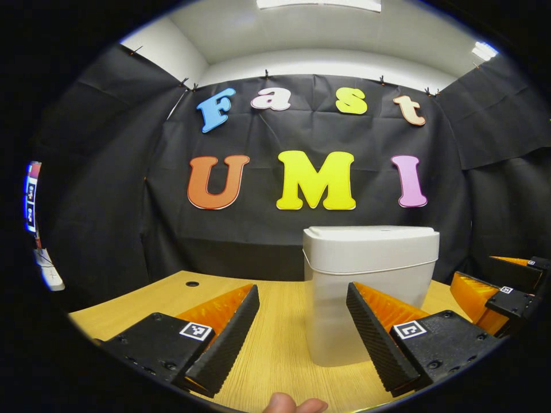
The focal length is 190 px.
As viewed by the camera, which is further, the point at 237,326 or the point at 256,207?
the point at 256,207

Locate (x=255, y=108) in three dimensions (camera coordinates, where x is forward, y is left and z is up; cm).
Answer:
(84.3, 12.9, 58.8)

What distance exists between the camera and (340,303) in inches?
6.88

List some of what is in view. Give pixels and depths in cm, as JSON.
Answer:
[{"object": "worktop", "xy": [284, 344], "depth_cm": 27.1}, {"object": "bin", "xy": [375, 256], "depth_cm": 16.5}]

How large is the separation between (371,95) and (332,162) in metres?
0.624

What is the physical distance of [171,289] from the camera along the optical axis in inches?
18.85

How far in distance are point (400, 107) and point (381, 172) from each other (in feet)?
1.856

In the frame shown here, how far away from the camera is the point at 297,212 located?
2.414 feet

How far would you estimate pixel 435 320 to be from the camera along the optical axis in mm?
47

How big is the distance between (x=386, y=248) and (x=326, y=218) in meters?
0.564

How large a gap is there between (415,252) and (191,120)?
110.8 centimetres

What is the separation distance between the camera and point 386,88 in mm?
791

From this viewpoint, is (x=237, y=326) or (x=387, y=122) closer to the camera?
(x=237, y=326)

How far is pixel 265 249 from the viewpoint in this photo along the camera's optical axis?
0.716 metres

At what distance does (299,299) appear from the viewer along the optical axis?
0.503m

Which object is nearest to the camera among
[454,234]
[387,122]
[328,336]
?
[328,336]

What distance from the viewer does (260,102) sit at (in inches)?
33.45

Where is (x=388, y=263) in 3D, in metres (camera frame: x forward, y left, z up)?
(0.162, -0.120, -0.070)
